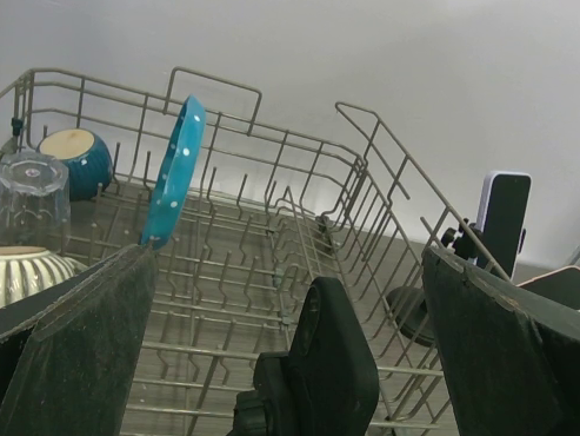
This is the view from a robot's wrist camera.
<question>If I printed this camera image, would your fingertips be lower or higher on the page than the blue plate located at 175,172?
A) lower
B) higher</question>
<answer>A</answer>
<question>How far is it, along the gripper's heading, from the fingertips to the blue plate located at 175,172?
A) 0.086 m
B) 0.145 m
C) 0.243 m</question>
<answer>C</answer>
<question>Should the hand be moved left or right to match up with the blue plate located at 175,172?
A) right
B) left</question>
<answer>B</answer>
